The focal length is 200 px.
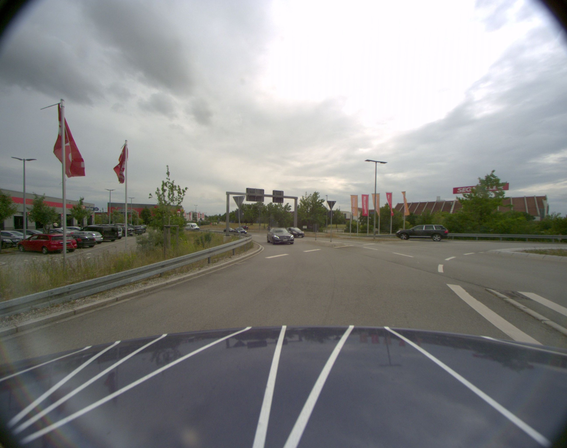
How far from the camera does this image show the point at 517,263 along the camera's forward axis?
28.7 feet

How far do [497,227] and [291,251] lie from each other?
118 feet

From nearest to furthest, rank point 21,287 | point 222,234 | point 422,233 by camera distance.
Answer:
point 21,287 < point 422,233 < point 222,234

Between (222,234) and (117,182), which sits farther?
(222,234)

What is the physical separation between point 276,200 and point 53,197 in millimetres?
48592

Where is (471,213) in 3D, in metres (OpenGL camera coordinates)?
(26.86, 1.79, -28.64)

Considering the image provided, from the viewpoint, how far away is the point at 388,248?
13802mm

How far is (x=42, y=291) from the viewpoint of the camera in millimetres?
4750

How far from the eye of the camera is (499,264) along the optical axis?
840 centimetres

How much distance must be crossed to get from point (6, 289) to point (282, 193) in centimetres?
3063

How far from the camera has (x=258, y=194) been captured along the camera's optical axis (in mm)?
31784

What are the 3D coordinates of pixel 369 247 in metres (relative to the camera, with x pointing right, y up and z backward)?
(6.11, -1.53, -14.32)

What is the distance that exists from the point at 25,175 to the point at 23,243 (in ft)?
20.5

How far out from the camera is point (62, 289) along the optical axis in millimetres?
5155

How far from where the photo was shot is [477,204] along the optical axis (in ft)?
96.5

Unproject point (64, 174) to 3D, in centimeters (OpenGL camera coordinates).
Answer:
(-1090, 257, -987)

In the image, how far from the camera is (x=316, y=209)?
162ft

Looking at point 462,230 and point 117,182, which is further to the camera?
point 462,230

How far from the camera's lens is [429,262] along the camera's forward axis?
8.59 metres

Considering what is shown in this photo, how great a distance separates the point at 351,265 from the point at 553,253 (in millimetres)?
12997

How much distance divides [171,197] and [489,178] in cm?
3914

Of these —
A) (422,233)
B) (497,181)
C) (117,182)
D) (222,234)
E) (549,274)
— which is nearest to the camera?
(549,274)

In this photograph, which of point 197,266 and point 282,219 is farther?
point 282,219
